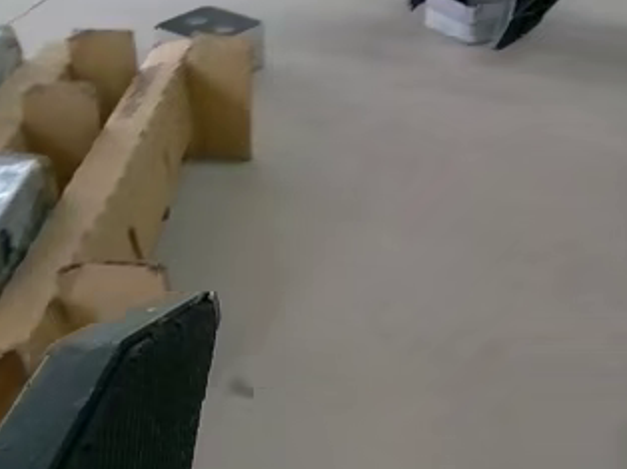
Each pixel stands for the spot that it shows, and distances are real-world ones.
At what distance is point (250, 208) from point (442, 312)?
0.090 meters

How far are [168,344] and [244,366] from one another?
5.92 inches

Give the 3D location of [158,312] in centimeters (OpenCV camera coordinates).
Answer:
(-1.7, 0.9, 9.2)

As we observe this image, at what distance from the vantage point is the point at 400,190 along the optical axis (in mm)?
310

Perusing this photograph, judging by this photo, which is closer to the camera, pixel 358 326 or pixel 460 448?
pixel 460 448

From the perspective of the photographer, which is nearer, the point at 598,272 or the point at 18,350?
the point at 18,350

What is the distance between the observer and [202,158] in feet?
1.089

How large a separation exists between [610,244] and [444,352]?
0.086m

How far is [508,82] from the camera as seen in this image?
38.7 cm

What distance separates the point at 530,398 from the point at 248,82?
16.5cm

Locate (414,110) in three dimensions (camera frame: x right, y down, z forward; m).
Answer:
(0.047, -0.057, 0.364)

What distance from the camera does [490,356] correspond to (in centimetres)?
23.4

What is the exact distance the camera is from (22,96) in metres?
0.277

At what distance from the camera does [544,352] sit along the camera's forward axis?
0.235 m

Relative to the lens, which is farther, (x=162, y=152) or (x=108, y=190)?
(x=162, y=152)

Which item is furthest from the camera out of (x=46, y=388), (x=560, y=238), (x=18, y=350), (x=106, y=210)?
(x=560, y=238)

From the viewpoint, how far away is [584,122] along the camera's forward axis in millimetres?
352

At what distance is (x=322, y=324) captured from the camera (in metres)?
0.249

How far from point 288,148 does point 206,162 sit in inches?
1.36

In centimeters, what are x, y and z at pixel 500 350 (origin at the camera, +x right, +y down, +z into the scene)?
(5.7, 3.6, 23.7)

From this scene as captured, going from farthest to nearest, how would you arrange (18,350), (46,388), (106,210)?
(106,210) > (18,350) > (46,388)

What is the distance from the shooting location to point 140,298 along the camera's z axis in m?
0.214

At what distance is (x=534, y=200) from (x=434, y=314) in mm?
80
